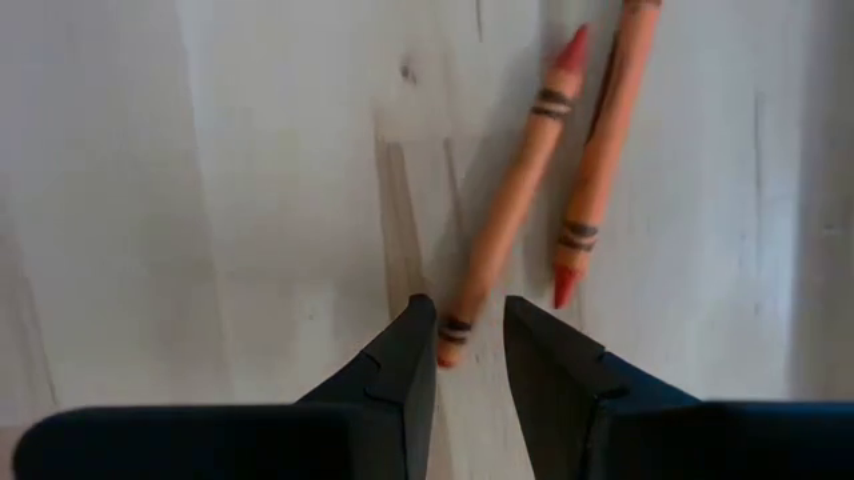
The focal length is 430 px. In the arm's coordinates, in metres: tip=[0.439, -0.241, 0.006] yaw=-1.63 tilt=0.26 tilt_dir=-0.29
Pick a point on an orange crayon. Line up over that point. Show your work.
Orange crayon: pixel (603, 158)
Going straight down, the gripper lands at: (477, 312)
Offset right in the image ≈ 0.031 m
Offset up in the image ≈ 0.039 m
Image right, in the arm's axes = (cos(yaw), sin(yaw)) = (cos(-1.63), sin(-1.63)) = (-0.059, -0.998)
Image up, in the arm's axes = (-sin(yaw), cos(yaw)) = (0.998, -0.059)
Move = offset right · image right + offset up · image up = 0.031 · (-0.059, -0.998) + 0.039 · (0.998, -0.059) = (0.037, -0.033) m
Target = tip + move = (0.439, -0.241) + (0.037, -0.033) = (0.476, -0.274) m
Length of the move = √(0.037² + (-0.033)²) = 0.050 m
Lined up before the move (within 0.02 m)? 0.050 ≥ 0.02, so no
